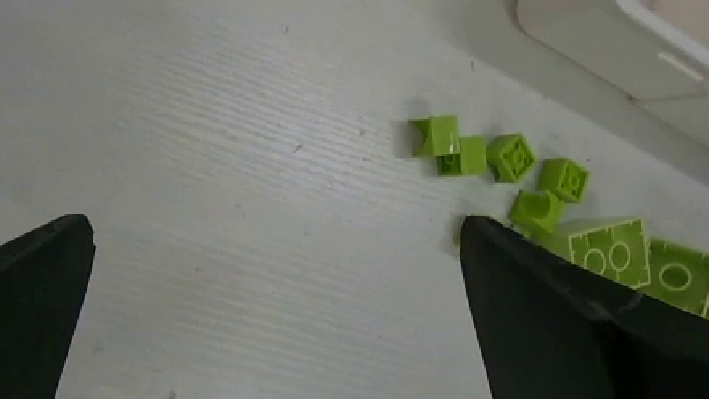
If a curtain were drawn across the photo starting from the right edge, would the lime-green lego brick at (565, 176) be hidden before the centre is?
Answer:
yes
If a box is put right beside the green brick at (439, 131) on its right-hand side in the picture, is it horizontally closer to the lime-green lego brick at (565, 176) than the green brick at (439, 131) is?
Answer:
yes
